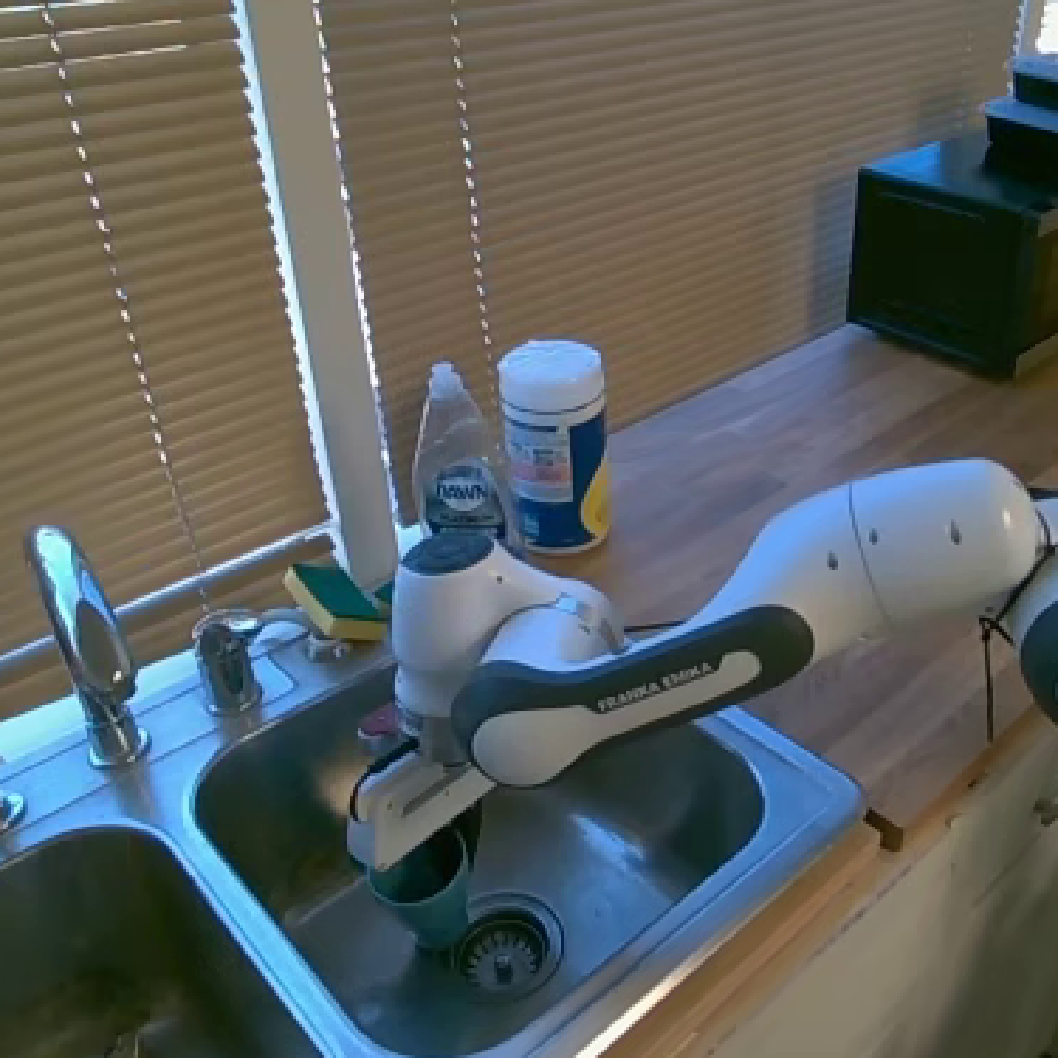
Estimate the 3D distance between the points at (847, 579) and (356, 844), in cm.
45.1
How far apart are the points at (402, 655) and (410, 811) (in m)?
0.133
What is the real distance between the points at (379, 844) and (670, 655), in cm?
31.4
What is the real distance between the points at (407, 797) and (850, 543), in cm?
41.4
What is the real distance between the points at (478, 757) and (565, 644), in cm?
10.0
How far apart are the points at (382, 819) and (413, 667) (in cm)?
12.3
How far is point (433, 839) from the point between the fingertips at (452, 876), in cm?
5.8
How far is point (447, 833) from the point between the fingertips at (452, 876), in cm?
7.4
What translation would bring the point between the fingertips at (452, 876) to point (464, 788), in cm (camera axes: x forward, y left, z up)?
-6.5, -2.1, 9.6
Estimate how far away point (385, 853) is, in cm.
89.9
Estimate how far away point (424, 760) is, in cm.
90.9
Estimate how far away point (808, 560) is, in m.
0.760
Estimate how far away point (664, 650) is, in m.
0.753
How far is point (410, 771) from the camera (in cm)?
89.7
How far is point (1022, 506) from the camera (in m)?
0.743
